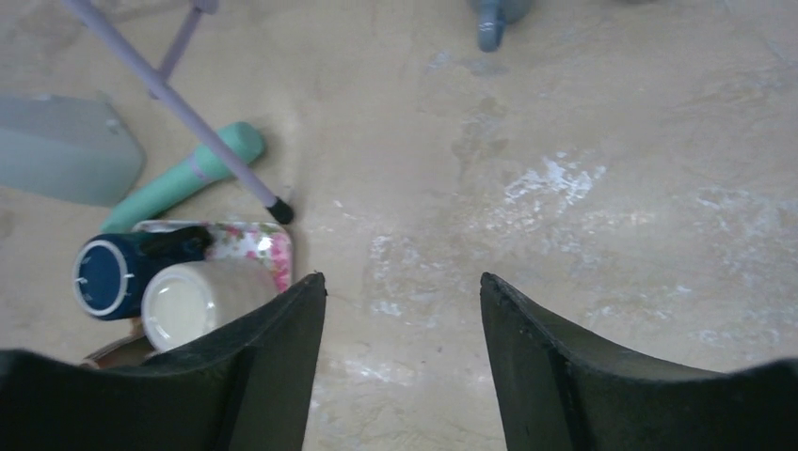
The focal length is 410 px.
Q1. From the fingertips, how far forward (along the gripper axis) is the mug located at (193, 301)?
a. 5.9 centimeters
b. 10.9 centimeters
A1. b.

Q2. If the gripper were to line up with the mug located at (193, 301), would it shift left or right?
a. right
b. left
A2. b.

